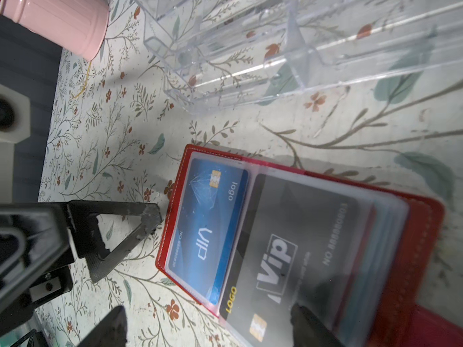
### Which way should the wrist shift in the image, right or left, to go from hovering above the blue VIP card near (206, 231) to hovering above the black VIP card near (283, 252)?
right

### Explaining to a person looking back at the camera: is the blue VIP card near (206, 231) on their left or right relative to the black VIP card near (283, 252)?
right

